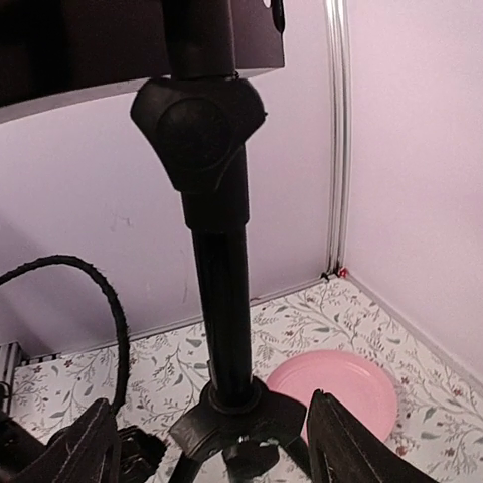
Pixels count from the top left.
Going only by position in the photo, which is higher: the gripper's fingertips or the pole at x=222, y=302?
the pole at x=222, y=302
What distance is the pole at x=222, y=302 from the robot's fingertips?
4.1 centimetres
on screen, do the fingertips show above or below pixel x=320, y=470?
above
